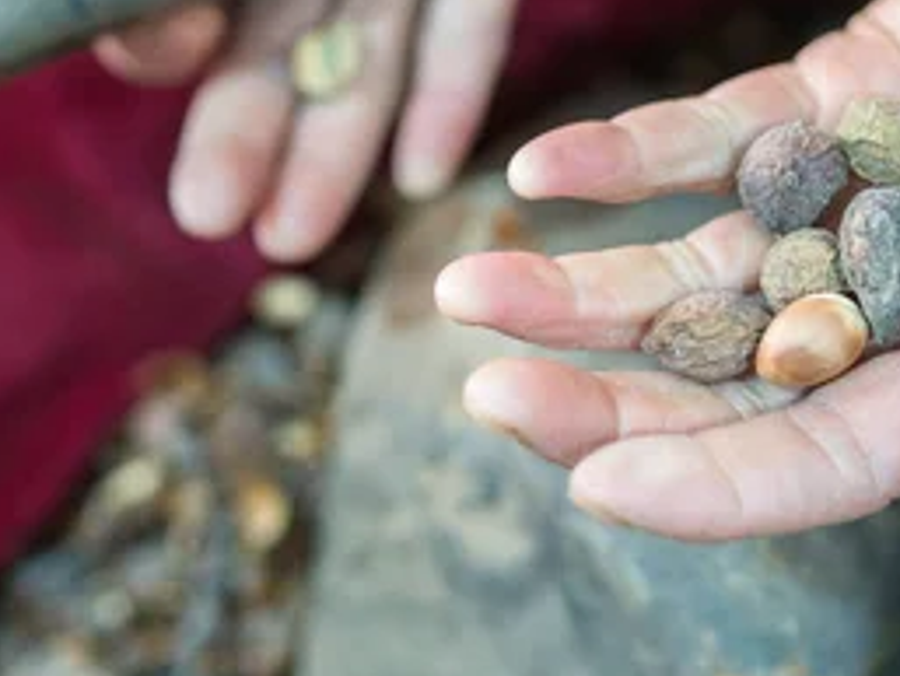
Question: Give me the depth of the argan nut at (891,257).
A) 222 millimetres
B) 446 millimetres
C) 111 millimetres
Answer: B

Question: Give me the range from the camera to the surface at (43,345).
A) 427 millimetres
B) 599 millimetres
Answer: B

Question: From this vantage point, how far off is the surface at (61,246)?
A) 395 millimetres
B) 598 millimetres
C) 903 millimetres
D) 1364 millimetres
Answer: B

Question: What's the distance from my viewpoint to the surface at (148,141)?
A) 329 millimetres
B) 607 millimetres
Answer: B

Question: Less than 200 millimetres between the lens and the surface at (138,29)?
A) No
B) Yes
Answer: A

Question: Estimate how far the argan nut at (891,257) lies from the surface at (61,246) in the physical scene.
A) 459 millimetres
B) 116 millimetres
C) 231 millimetres
Answer: C

